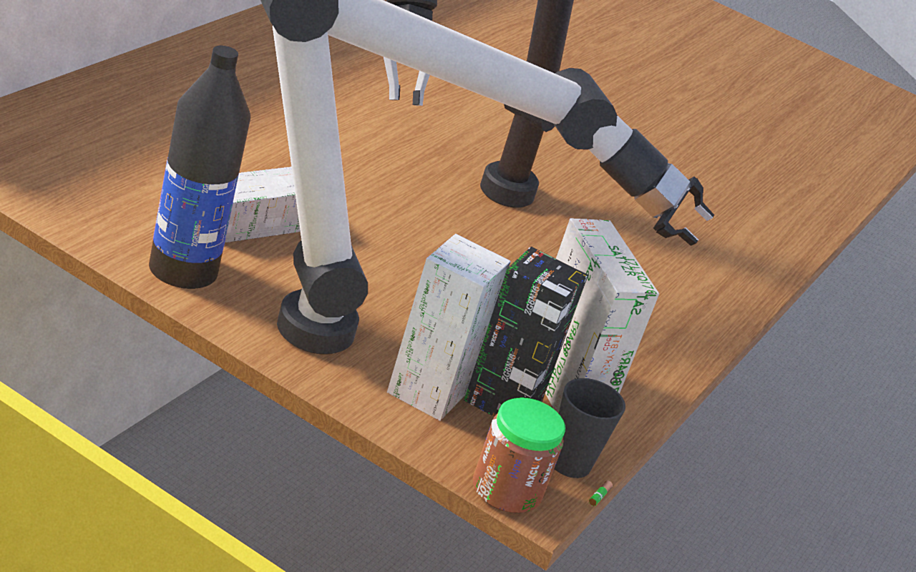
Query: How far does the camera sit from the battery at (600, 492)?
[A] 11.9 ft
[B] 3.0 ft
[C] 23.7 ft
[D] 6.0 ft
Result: D
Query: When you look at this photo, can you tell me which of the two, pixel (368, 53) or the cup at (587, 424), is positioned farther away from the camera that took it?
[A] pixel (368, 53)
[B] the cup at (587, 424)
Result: A
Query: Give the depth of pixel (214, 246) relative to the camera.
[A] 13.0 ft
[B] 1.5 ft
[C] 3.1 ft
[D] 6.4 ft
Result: D
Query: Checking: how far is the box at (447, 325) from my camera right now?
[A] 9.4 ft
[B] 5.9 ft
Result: B
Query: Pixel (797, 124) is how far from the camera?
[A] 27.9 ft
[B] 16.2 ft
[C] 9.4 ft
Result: C
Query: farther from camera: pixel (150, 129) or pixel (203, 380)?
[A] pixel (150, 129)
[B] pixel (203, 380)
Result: B
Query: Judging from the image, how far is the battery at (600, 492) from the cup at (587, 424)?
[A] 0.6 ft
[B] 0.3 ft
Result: B
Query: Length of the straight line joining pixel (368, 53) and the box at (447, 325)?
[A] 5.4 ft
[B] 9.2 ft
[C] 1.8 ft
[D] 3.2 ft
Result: D
